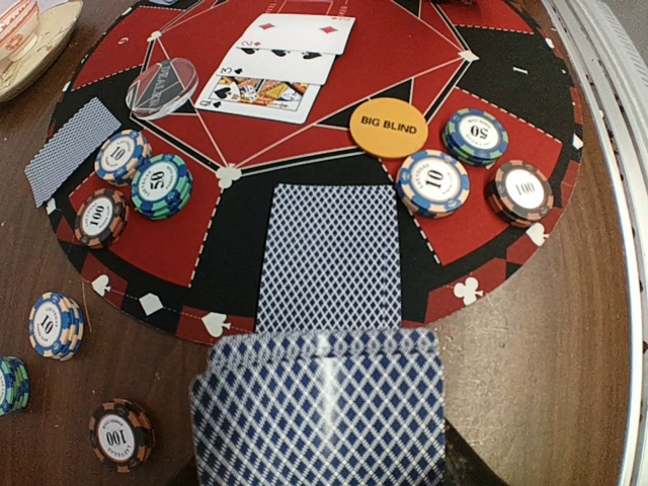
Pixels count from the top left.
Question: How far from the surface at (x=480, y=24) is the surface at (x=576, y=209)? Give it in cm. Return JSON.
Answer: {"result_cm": 18.9}

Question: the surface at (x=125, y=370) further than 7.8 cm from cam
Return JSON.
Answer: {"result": true}

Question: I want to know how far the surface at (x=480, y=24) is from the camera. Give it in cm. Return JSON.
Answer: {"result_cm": 24.2}

